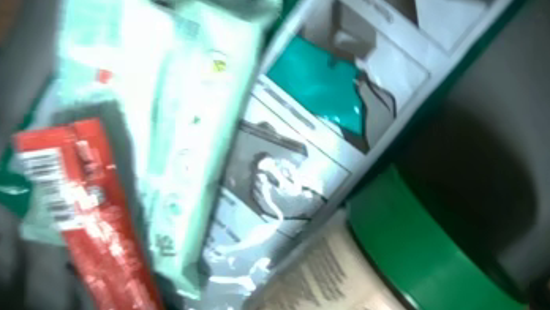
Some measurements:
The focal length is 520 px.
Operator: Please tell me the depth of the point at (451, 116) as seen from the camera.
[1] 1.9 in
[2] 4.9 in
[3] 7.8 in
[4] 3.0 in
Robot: [3] 7.8 in
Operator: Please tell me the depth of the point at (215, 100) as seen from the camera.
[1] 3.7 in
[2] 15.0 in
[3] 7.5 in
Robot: [3] 7.5 in
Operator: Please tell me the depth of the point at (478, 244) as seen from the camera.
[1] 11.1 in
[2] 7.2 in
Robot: [2] 7.2 in
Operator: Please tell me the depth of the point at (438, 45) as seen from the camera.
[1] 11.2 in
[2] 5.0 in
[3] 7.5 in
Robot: [3] 7.5 in
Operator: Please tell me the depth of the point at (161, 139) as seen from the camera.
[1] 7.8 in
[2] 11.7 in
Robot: [1] 7.8 in
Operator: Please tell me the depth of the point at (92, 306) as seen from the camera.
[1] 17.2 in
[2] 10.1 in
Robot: [2] 10.1 in
